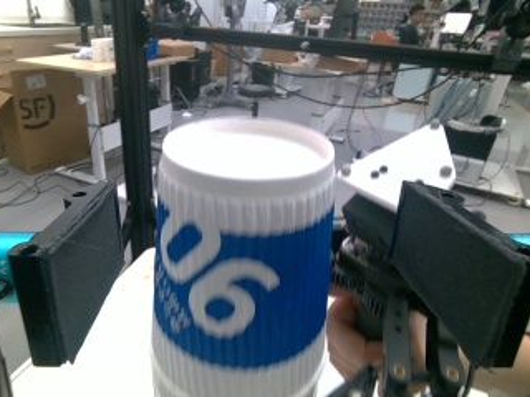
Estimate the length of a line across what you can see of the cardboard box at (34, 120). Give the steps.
Real size ≈ 64.5 cm
Edges: (25, 69), (43, 169)
Size in pixels = √((43 − 25)² + (169 − 69)²) = 102 px
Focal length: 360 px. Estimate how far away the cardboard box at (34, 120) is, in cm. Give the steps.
Depth = focal length × real size / size in pixels = 360 × 64.5 / 102 = 227.6 cm
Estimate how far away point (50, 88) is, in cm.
229.6
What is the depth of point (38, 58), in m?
2.129
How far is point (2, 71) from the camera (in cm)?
240.7
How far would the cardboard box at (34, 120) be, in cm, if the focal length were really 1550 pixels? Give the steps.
Depth = focal length × real size / size in pixels = 1550 × 64.5 / 102 = 980.1 cm
